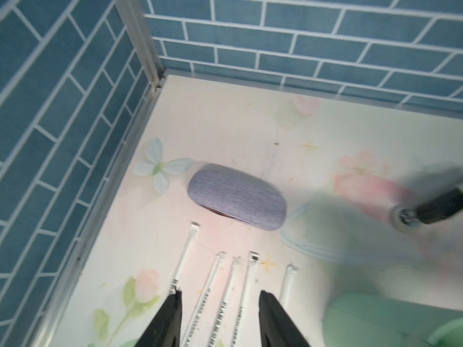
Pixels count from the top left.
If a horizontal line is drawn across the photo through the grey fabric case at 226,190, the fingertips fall below it.
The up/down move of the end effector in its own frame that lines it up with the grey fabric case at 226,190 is 2 in down.
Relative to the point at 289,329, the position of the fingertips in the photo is higher.
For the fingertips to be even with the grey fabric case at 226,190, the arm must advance 8 in.
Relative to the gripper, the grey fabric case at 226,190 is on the right.
